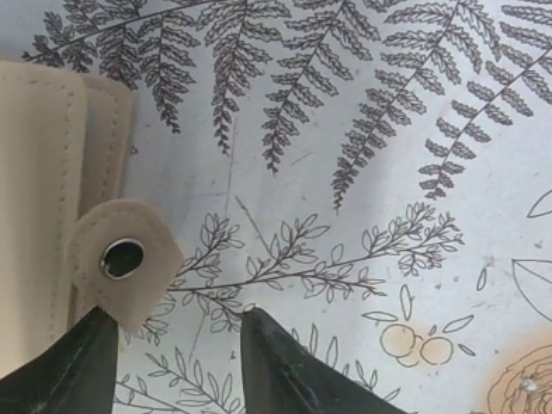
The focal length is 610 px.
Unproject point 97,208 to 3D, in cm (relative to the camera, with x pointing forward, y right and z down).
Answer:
(13.1, -3.9, 0.0)

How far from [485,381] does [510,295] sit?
0.024 metres

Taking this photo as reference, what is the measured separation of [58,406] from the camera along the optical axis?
0.265 ft

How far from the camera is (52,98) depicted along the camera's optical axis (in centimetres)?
12.0

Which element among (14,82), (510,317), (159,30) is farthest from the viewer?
(510,317)

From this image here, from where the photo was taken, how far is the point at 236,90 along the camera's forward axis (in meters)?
0.145

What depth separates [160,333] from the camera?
0.518 ft

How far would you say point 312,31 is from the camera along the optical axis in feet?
0.468

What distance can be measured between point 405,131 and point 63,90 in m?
0.078

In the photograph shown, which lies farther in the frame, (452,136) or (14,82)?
(452,136)

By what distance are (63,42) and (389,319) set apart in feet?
0.347

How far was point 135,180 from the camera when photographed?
0.148 m

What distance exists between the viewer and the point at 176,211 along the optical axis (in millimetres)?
150

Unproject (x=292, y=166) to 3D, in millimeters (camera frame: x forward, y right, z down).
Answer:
(150, 3, -10)

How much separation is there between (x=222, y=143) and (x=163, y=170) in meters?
0.016

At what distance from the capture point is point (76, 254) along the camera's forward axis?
13.2cm

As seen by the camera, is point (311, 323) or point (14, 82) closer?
point (14, 82)

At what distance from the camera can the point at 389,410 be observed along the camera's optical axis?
0.087 metres

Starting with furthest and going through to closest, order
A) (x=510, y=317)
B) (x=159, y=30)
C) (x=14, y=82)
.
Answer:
(x=510, y=317), (x=159, y=30), (x=14, y=82)

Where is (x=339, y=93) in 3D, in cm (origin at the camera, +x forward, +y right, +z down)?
(14.6, 1.4, -2.6)

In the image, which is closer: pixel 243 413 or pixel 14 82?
pixel 14 82

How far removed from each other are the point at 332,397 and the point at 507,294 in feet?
0.283

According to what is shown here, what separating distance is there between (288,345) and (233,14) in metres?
0.075
